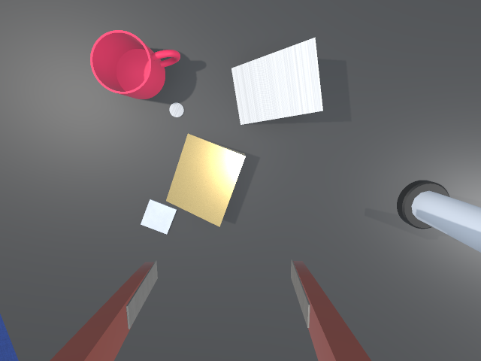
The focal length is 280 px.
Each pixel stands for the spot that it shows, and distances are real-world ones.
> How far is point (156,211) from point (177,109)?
Approx. 189 millimetres.
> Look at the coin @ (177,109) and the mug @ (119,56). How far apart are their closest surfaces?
Approx. 29 millimetres.
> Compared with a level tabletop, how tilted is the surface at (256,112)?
Approx. 44 deg.
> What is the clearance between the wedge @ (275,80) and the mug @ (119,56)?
Approx. 88 millimetres.
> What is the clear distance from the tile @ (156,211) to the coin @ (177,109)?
Approx. 156 millimetres.
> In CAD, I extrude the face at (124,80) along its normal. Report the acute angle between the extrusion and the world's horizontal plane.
Approx. 89 deg.
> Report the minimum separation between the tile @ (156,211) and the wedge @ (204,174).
Approx. 7 millimetres.
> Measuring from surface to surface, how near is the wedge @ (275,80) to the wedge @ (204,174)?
Approx. 46 millimetres.
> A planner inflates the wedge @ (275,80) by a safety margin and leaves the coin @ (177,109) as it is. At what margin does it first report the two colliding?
Approx. 93 millimetres.
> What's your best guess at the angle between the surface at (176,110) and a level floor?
Approx. 0 deg.
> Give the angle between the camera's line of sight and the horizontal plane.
Approx. 79 deg.
